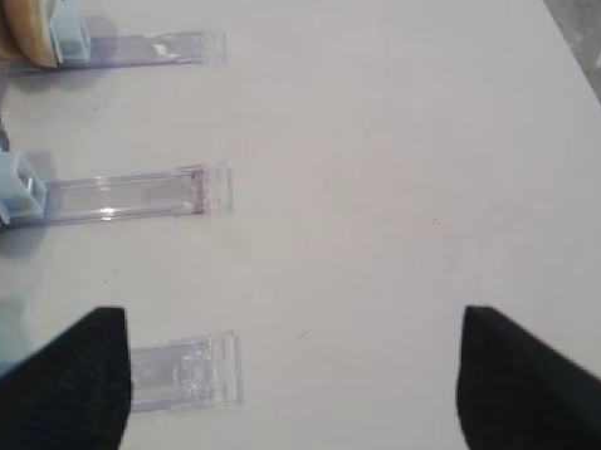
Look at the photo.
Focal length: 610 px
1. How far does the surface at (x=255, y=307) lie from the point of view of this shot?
~32.3 cm
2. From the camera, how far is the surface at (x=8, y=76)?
~41.7 cm
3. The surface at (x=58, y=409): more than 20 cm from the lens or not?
No
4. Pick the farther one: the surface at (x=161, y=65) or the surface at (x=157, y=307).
The surface at (x=161, y=65)
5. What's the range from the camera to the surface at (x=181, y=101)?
~41.6 cm
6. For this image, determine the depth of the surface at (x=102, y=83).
~42.1 cm
